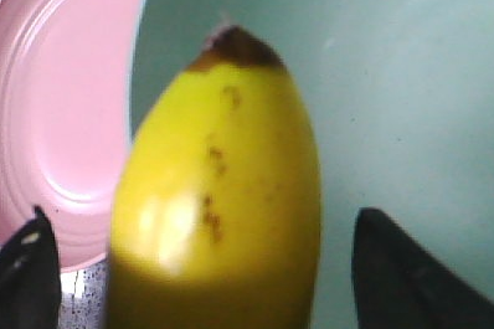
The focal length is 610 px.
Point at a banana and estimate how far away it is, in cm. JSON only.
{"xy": [216, 231], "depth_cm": 9.2}
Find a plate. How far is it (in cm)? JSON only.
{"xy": [45, 123], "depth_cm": 39.2}
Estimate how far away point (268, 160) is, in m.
0.096
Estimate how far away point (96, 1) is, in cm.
38.1
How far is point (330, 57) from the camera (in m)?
0.256
